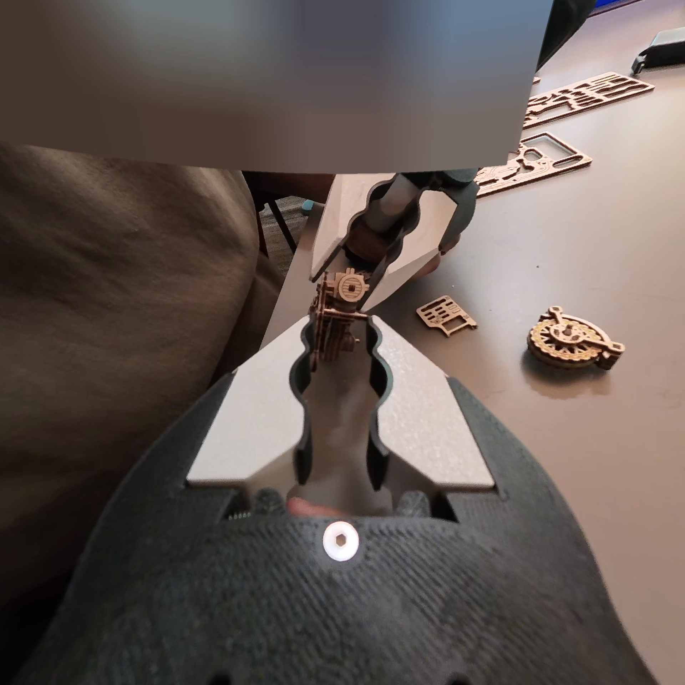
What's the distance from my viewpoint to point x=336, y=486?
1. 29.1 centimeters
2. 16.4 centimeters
2
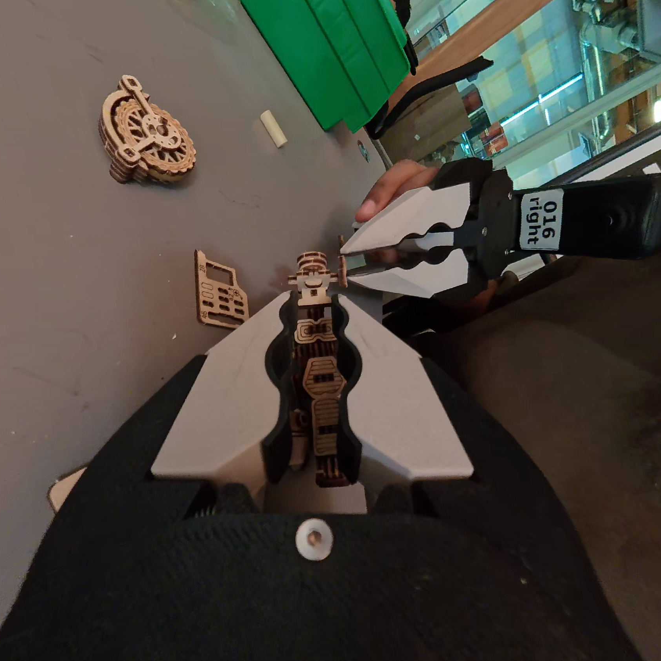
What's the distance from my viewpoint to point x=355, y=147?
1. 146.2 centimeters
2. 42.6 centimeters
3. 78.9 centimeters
2
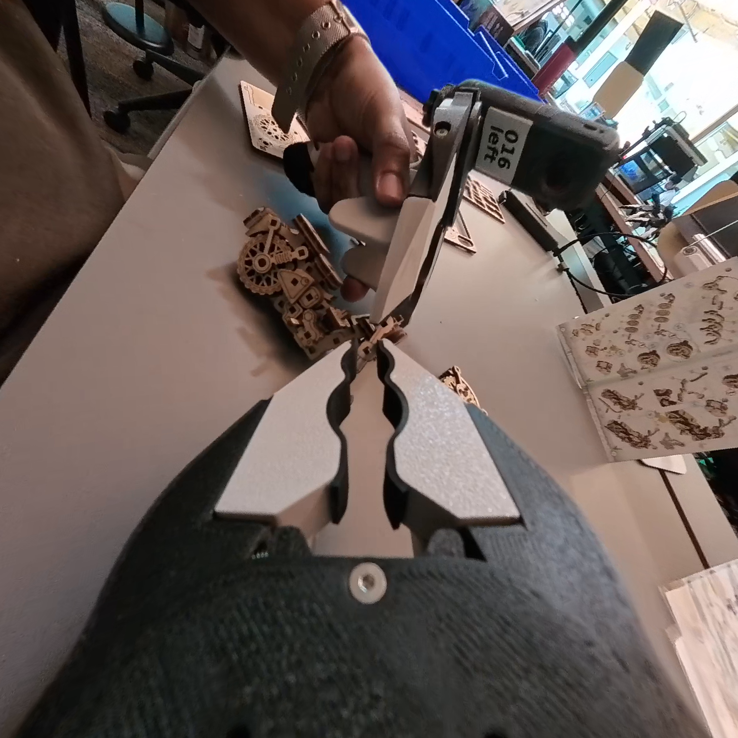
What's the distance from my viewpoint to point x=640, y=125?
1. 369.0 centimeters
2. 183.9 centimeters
1
